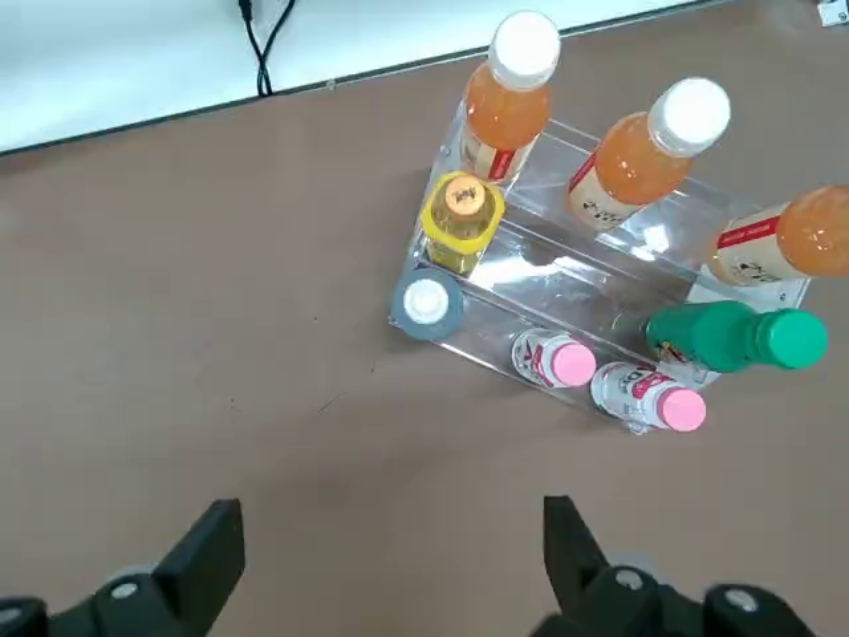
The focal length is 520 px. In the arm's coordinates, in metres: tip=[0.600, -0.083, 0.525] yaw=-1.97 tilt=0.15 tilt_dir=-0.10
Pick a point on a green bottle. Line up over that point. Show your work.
Green bottle: pixel (720, 335)
Where the gripper would land: (440, 374)
Offset right in the picture ~ 0.247 m
Offset up in the picture ~ 0.048 m
Picture right, in the arm's axes = (cos(yaw), sin(yaw)) = (cos(-1.97), sin(-1.97)) = (-0.389, -0.921)
Picture up, in the arm's axes = (-sin(yaw), cos(yaw)) = (0.921, -0.389)
Move = offset right * picture right + offset up * picture up = 0.247 * (-0.389, -0.921) + 0.048 * (0.921, -0.389) = (-0.052, -0.246) m
Goal = tip + move = (0.600, -0.083) + (-0.052, -0.246) = (0.548, -0.329) m
Distance to move = sqrt((-0.052)**2 + (-0.246)**2) = 0.251 m
Lined up before moving (within 0.02 m)? 0.251 >= 0.02, so no
